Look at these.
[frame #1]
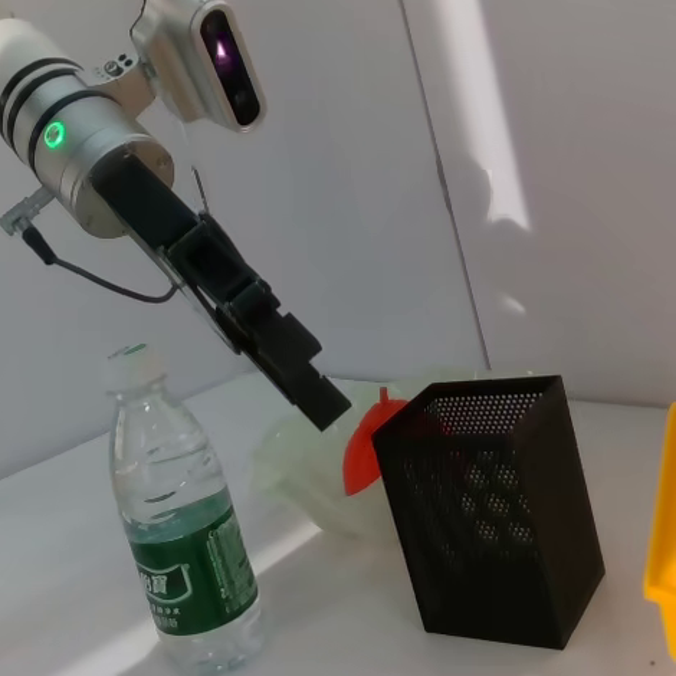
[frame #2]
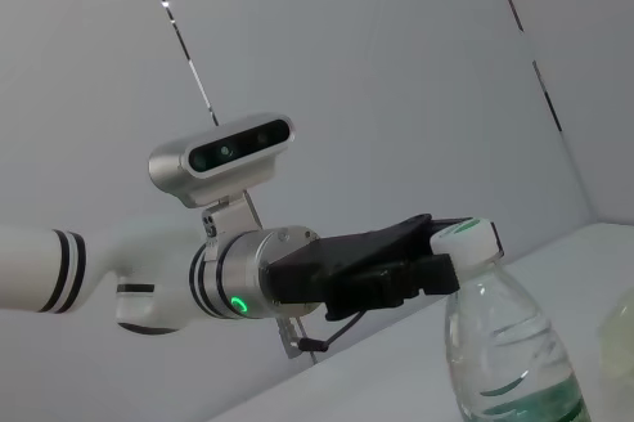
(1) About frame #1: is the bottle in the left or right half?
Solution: left
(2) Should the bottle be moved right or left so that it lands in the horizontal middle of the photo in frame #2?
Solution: left
